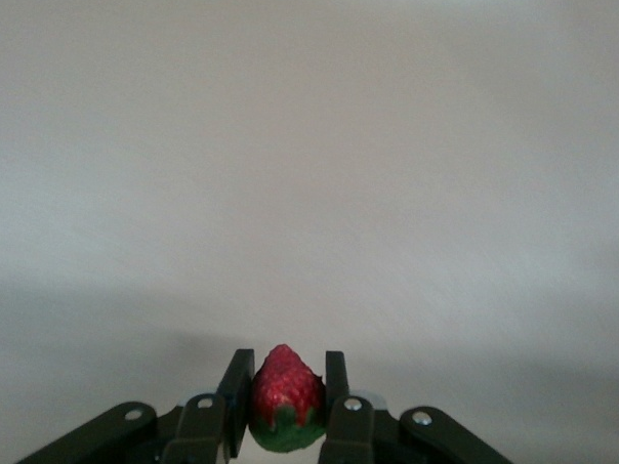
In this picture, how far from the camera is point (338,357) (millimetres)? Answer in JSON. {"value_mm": 152}
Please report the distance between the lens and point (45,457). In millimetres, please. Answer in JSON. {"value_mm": 94}
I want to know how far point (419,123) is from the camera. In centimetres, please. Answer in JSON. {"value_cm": 27.8}
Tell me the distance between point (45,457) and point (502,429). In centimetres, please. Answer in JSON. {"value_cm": 25.2}
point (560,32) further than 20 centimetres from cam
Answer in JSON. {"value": true}
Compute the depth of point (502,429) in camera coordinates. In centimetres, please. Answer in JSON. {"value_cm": 24.8}
